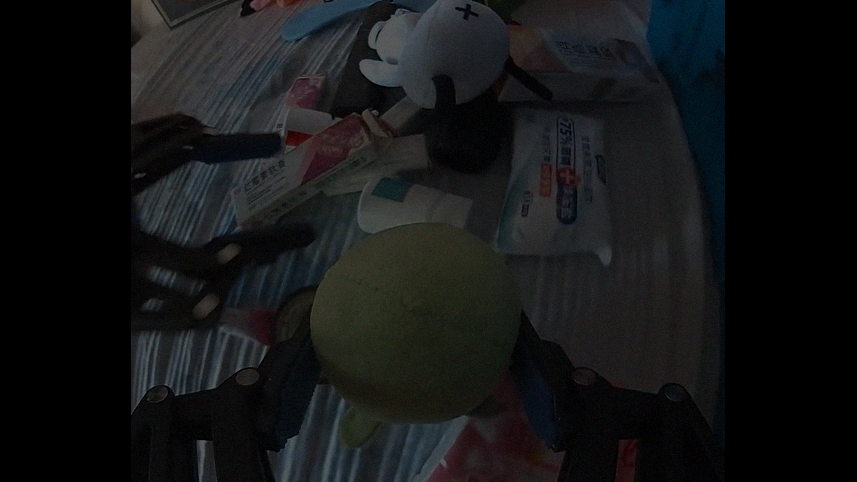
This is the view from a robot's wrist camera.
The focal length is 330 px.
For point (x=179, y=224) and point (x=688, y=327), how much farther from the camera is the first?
7.0 centimeters

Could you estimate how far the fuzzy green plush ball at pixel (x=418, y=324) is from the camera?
8.7 centimeters

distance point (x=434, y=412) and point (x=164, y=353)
22.1 centimeters

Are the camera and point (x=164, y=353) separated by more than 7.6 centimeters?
yep

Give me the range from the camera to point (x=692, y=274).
16.1 centimeters

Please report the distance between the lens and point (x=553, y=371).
7.9 centimeters

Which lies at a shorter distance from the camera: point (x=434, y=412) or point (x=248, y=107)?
point (x=434, y=412)

